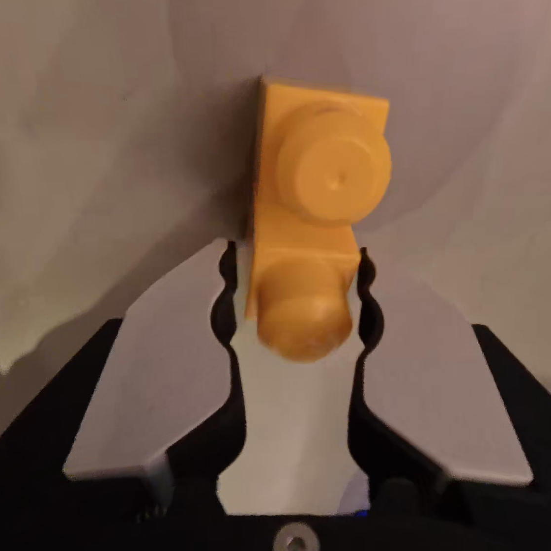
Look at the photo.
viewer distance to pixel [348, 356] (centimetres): 19
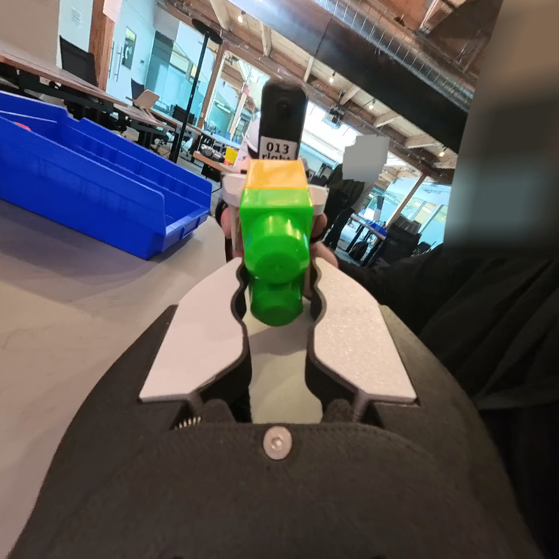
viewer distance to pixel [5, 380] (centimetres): 15
